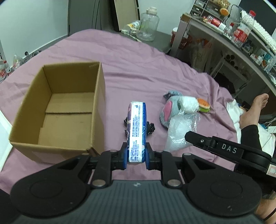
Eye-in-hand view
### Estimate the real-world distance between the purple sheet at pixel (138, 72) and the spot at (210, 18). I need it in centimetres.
58.8

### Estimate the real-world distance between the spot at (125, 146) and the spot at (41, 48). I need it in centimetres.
162.7

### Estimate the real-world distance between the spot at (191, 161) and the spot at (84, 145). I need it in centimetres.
21.9

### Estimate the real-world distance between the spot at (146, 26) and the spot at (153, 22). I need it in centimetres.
5.0

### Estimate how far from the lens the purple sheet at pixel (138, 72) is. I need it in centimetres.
42.4

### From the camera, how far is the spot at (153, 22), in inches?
23.7

